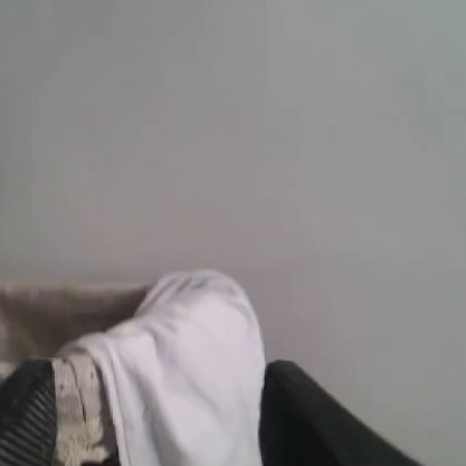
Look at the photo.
The left-right offset of the white T-shirt located at 192,381 with respect to the end effector is 2.4 cm to the right.
Along the gripper's pointing direction, the white T-shirt located at 192,381 lies ahead of the fingertips by 19.5 cm.
